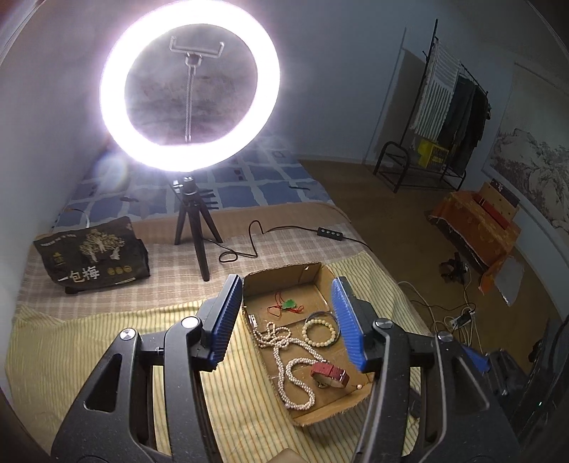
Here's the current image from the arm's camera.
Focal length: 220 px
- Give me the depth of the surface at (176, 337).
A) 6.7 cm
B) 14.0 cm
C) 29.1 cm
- A
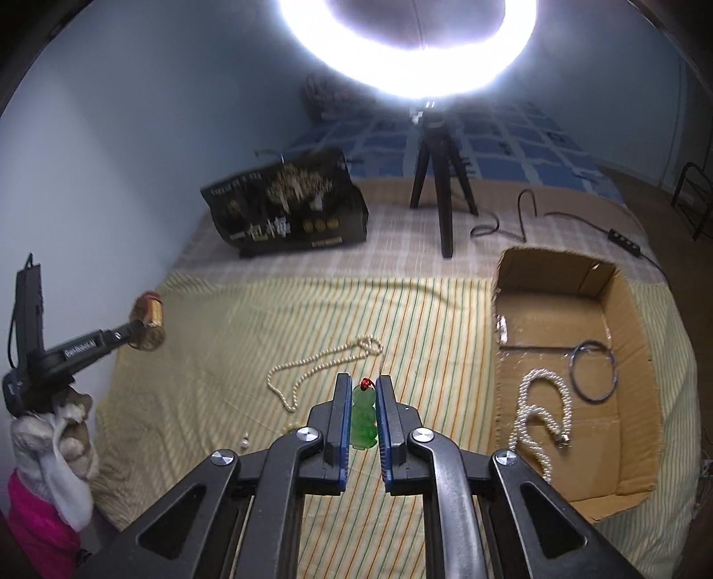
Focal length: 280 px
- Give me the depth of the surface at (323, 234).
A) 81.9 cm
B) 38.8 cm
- B
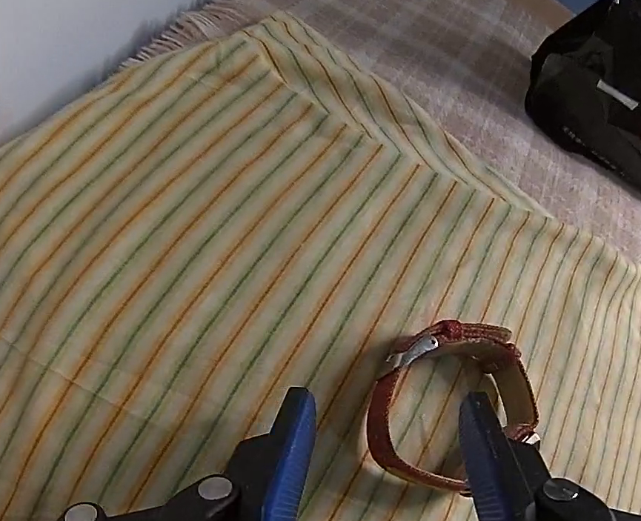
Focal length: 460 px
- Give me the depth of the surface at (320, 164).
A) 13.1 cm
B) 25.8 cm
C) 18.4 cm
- C
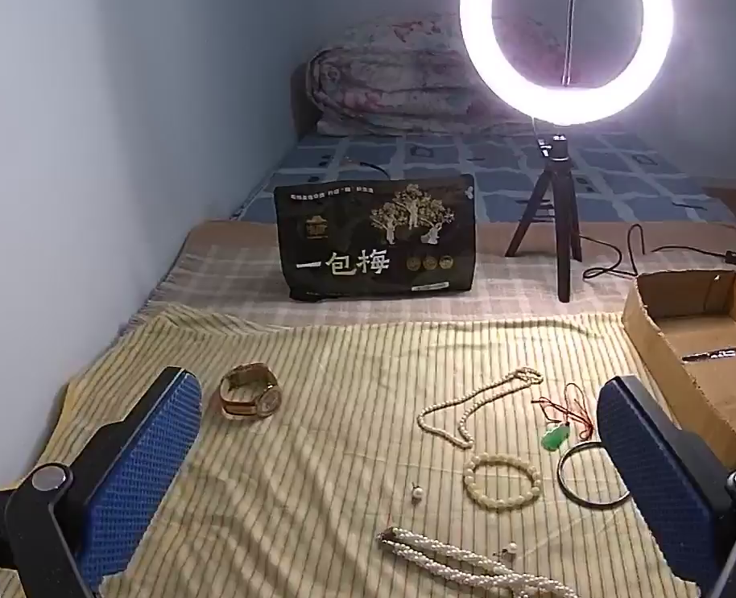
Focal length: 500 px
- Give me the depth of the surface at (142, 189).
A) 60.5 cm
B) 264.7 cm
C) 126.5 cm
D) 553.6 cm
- A
